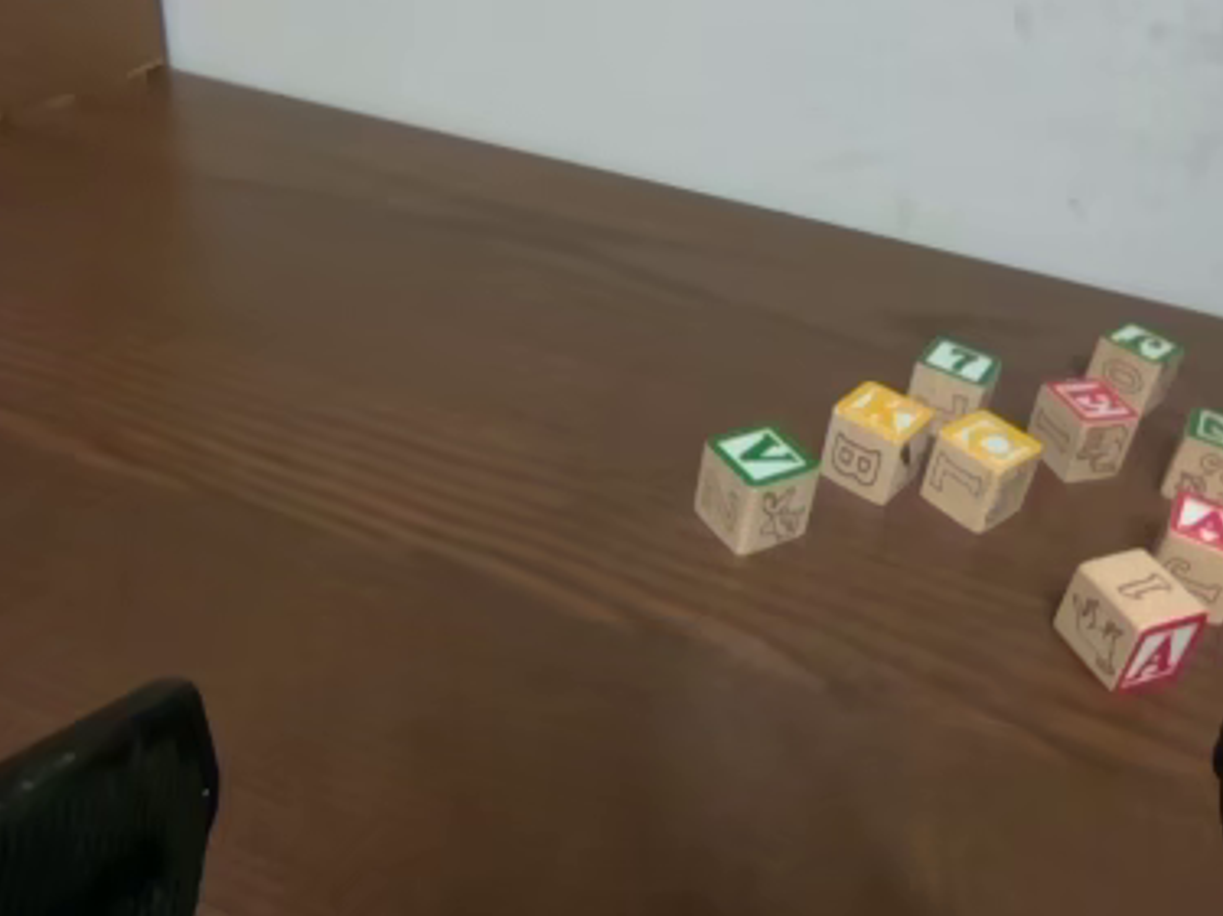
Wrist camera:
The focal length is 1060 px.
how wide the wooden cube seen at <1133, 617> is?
0.045 m
